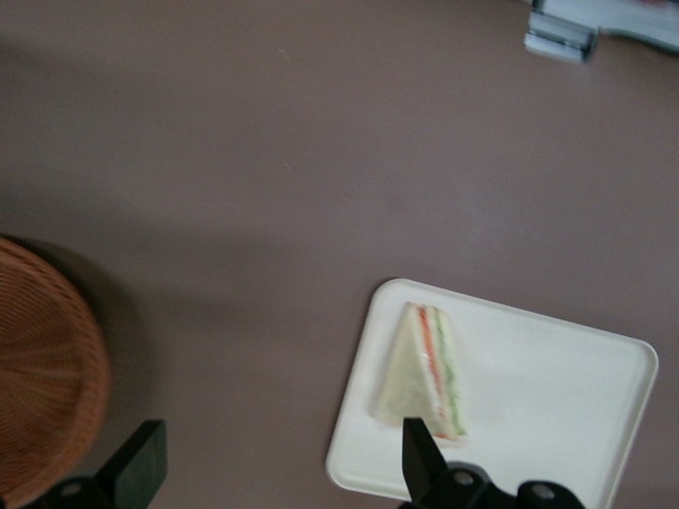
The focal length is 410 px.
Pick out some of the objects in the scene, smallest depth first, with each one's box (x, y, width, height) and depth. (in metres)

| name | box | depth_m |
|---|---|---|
| brown wicker basket | [0, 239, 110, 269] | 0.438 |
| white rectangular tray | [327, 279, 331, 230] | 0.508 |

